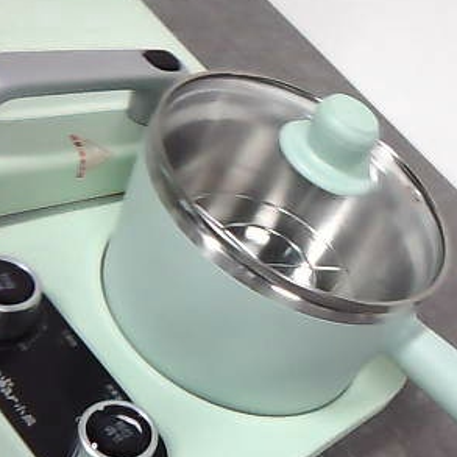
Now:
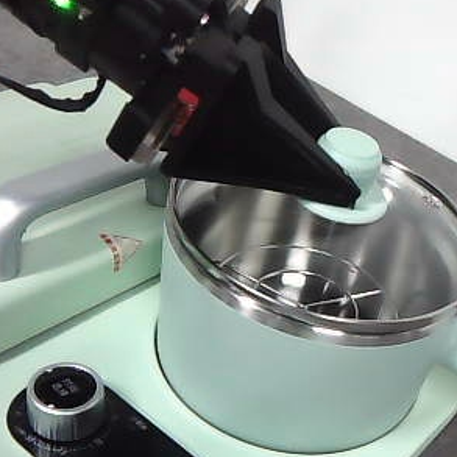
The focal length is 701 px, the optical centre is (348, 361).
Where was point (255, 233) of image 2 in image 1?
[232, 178]
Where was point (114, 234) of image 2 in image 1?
[85, 139]
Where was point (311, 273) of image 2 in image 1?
[277, 233]
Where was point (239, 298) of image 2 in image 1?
[204, 237]
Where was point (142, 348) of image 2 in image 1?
[88, 263]
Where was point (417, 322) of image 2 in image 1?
[373, 307]
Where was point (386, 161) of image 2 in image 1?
[377, 142]
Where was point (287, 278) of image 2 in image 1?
[252, 232]
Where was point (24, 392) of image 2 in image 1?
out of view
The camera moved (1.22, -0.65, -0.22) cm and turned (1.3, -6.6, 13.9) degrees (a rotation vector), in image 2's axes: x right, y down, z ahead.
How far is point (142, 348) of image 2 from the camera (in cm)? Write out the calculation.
Match in image 1: (88, 263)
Lens distortion: small
With the camera's turn undone = (88, 263) rotated by (-1.3, 6.6, -13.9) degrees = (163, 336)
Shift in x = 163 - 142 = 21 px
Pixels from centre = 163 - 348 = -185 px
Depth = (focal length * move right - pixels from centre * move ahead) / shift = (701 * 1.22 - (-185) * (-0.22)) / 21 = (855.22 - 40.7) / 21 = 814.52 / 21 = 38.8 cm
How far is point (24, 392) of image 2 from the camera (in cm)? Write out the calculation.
Match in image 1: out of view, so can't triangulate
Estimated depth ~ 33.6 cm
